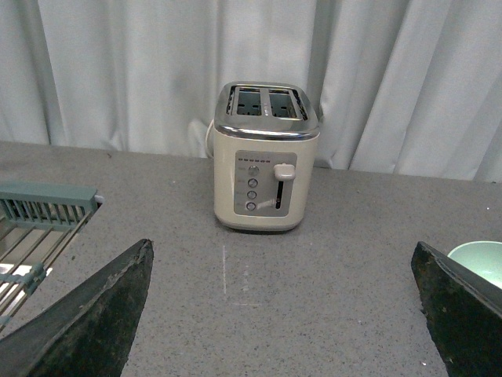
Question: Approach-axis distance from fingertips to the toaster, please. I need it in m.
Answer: 0.313 meters.

